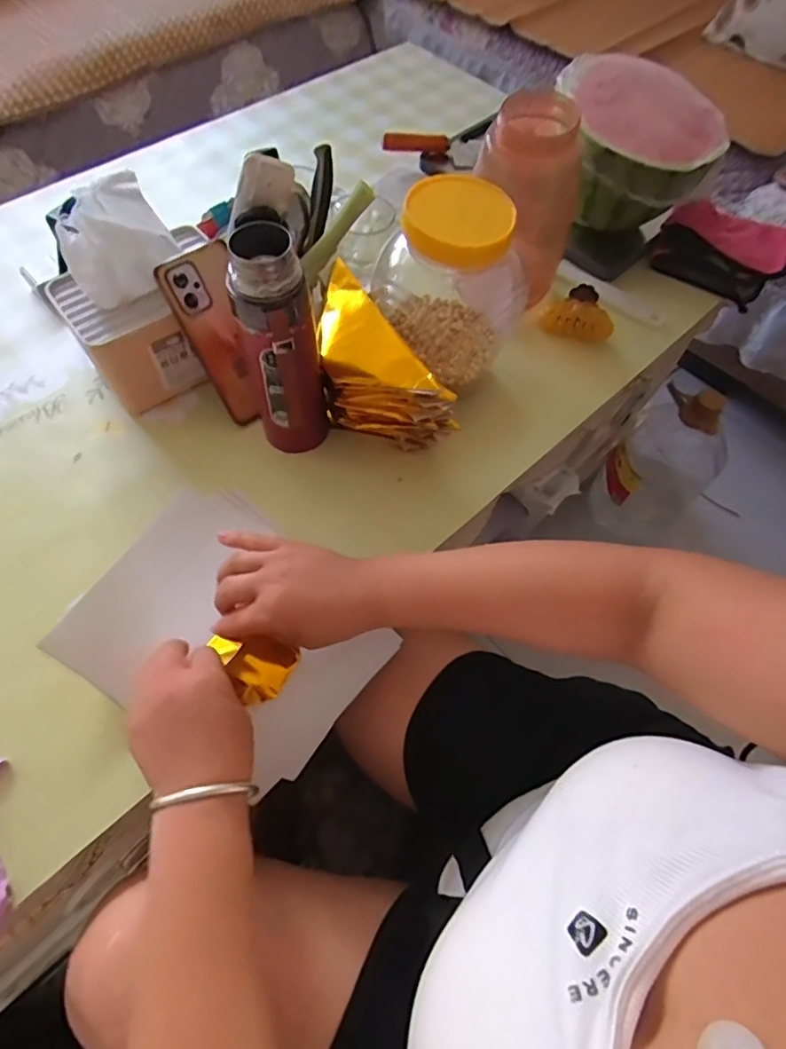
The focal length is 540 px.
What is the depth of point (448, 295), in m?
0.47
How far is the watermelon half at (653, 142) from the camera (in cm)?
66.6
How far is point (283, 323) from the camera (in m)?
0.45
